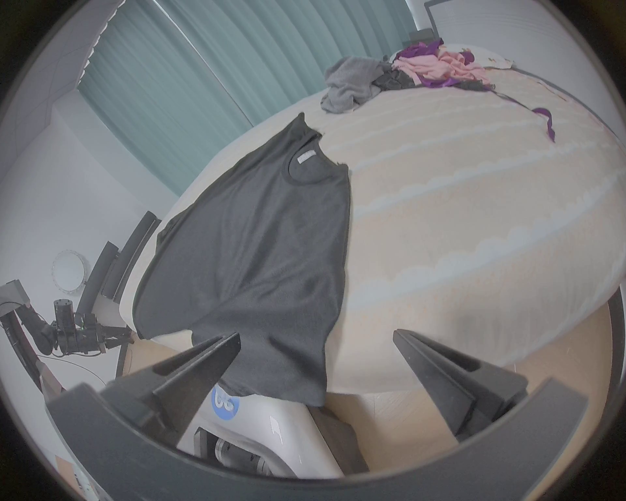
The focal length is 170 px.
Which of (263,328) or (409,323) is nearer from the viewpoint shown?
(409,323)

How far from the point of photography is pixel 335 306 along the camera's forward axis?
0.363 ft

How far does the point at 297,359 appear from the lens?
0.320 ft

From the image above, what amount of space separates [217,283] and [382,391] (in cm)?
19.5

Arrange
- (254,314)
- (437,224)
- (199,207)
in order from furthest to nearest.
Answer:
(199,207)
(254,314)
(437,224)

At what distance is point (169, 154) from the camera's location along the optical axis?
1.502 meters

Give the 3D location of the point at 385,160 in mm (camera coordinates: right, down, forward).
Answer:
(83, -103, 170)

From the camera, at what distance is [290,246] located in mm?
160

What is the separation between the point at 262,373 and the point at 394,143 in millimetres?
275

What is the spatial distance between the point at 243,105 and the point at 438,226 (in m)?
1.851

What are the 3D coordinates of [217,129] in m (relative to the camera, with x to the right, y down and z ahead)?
(-0.972, -1.238, 1.350)

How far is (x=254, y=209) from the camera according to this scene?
0.232 metres

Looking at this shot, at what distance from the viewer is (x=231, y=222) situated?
0.247 m

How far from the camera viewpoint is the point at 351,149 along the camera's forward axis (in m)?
0.214

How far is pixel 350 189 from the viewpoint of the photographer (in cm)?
16.8

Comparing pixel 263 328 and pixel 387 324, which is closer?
pixel 387 324

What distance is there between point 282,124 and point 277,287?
0.663 metres

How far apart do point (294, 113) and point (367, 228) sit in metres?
0.763

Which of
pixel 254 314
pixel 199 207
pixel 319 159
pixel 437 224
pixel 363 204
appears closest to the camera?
pixel 437 224

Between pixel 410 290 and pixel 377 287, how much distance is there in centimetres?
2.1

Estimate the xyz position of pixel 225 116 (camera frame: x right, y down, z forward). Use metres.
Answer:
(-0.842, -1.296, 1.252)

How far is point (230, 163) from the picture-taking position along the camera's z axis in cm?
56.1

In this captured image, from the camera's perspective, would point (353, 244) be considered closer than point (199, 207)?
Yes
